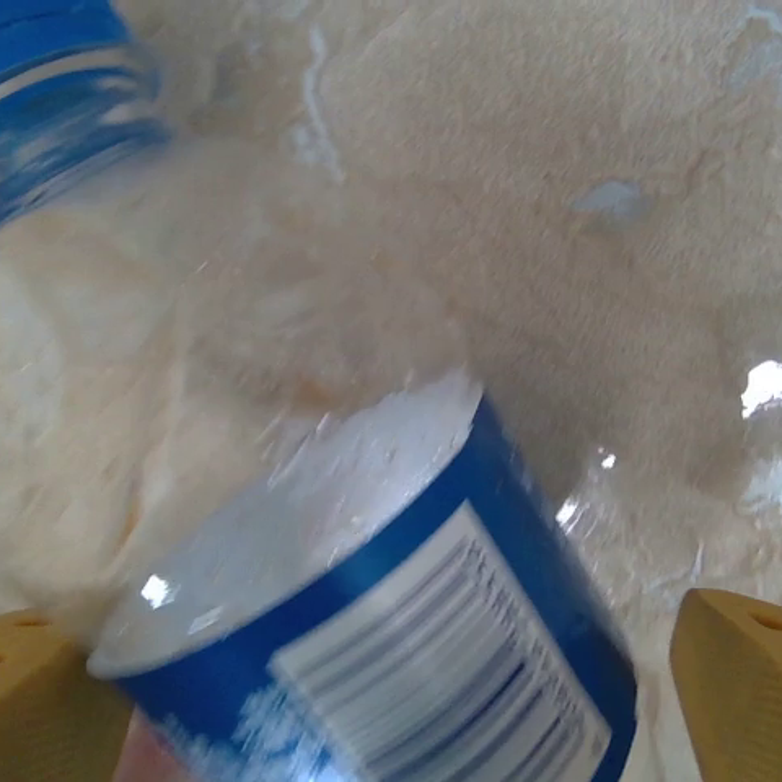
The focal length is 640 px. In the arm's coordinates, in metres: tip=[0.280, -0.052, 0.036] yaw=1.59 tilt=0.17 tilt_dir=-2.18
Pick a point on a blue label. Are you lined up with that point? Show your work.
Blue label: at (453, 652)
Going straight down, the gripper lands at: (430, 520)
Error right in the image ≈ 0.007 m
Error up in the image ≈ 0.020 m, after correcting for the viewing angle (in raw pixels, the point is below the landing spot)
Image right, in the arm's axes = (cos(yaw), sin(yaw)) = (cos(1.59), sin(1.59)) = (-0.019, 1.000)
Image up, in the arm's axes = (-sin(yaw), cos(yaw)) = (-1.000, -0.019)
Move = error right · image right + error up · image up = 0.007 · (-0.019, 1.000) + 0.020 · (-1.000, -0.019) = (-0.020, 0.007) m
Target = tip + move = (0.280, -0.052) + (-0.020, 0.007) = (0.260, -0.045) m
Length of the move = √((-0.020)² + 0.007²) = 0.021 m
Lined up (within 0.02 m)? 0.021 ≥ 0.02, so no
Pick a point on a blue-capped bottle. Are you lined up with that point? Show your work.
Blue-capped bottle: at (263, 479)
Going straight down, the gripper lands at: (430, 520)
Error right in the image ≈ -0.011 m
Error up in the image ≈ 0.035 m
Image right, in the arm's axes = (cos(yaw), sin(yaw)) = (cos(1.59), sin(1.59)) = (-0.019, 1.000)
Image up, in the arm's axes = (-sin(yaw), cos(yaw)) = (-1.000, -0.019)
Move = error right · image right + error up · image up = -0.011 · (-0.019, 1.000) + 0.035 · (-1.000, -0.019) = (-0.035, -0.012) m
Target = tip + move = (0.280, -0.052) + (-0.035, -0.012) = (0.245, -0.064) m
Length of the move = √((-0.035)² + (-0.012)²) = 0.037 m
Lined up (within 0.02 m)? 0.037 ≥ 0.02, so no
